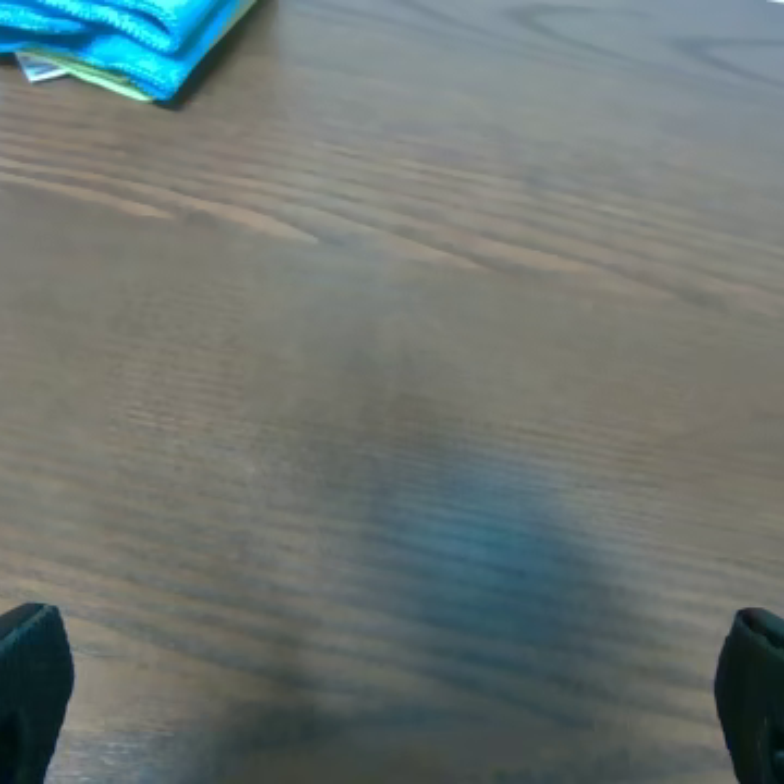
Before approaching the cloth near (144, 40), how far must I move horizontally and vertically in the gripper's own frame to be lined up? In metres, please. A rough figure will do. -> Left: 0.11 metres, then up: 0.08 metres.
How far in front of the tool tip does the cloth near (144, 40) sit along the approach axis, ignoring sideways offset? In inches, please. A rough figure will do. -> Around 11 inches.
